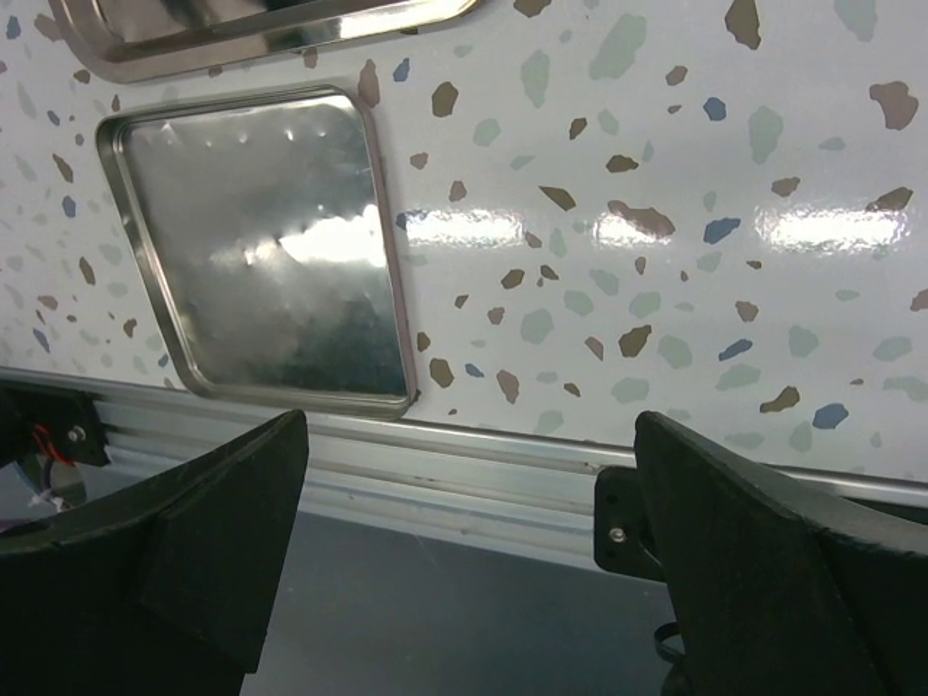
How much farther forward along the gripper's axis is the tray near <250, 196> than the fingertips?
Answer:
7.7 inches.
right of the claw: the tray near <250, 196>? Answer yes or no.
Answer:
No.
